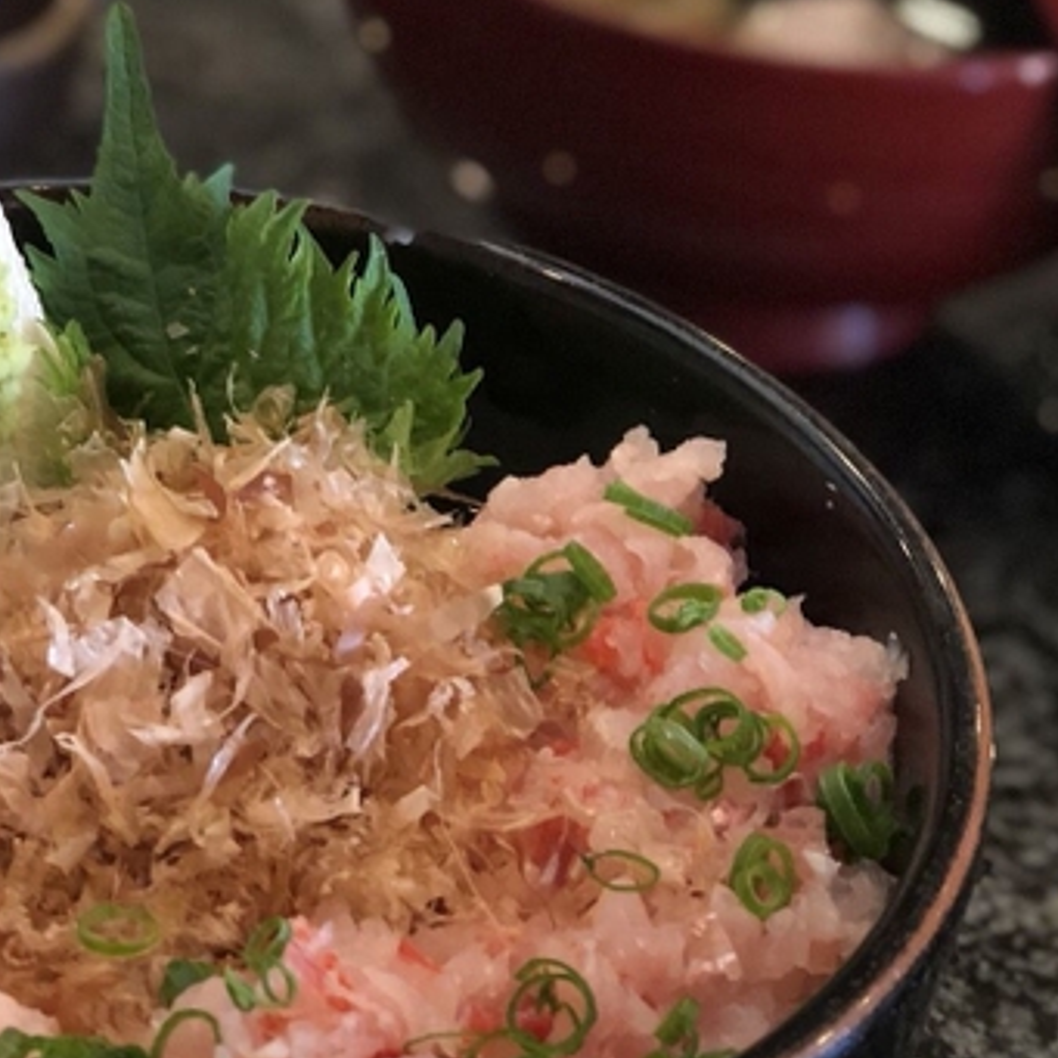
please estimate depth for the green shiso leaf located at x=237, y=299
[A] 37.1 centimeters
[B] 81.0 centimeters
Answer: [A] 37.1 centimeters
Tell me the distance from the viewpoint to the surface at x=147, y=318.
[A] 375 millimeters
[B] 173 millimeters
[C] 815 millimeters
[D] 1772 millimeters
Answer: [A] 375 millimeters
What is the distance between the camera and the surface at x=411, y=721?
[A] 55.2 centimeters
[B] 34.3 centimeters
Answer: [B] 34.3 centimeters
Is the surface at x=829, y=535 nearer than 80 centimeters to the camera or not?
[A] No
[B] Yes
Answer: [B] Yes
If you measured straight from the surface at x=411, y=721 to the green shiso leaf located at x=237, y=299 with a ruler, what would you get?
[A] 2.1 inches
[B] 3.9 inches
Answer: [A] 2.1 inches
